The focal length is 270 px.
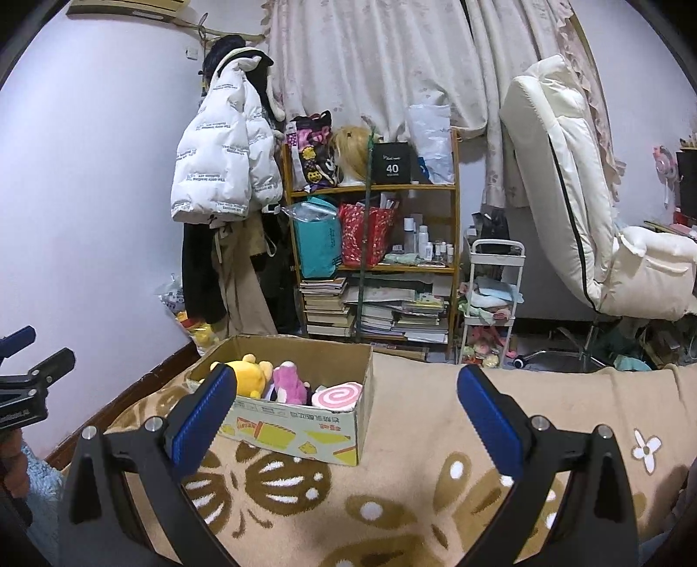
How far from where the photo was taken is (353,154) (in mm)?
964

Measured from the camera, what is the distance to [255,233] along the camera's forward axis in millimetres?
1123

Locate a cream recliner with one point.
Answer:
(579, 209)

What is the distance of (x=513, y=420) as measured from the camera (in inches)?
2.50

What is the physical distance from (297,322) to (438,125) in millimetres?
1084

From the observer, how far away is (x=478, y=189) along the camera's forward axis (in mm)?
1067

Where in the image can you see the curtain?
(392, 57)

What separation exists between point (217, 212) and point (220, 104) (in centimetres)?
43.0

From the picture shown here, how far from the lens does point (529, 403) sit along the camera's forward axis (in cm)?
35.5

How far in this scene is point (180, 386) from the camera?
464 mm

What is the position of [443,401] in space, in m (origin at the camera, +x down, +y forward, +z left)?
(0.188, 0.402, -0.161)

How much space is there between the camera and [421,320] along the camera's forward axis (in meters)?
1.138

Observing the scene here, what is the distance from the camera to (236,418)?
30.5cm

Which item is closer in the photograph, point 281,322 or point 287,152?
point 287,152

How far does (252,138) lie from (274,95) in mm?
379

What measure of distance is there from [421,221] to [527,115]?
25.91 inches

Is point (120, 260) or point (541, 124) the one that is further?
point (120, 260)

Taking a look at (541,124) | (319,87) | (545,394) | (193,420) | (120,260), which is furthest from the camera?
(319,87)

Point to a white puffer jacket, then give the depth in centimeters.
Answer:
(222, 161), 75.5 centimeters

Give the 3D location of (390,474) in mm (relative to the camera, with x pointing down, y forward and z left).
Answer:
(241, 287, -57)
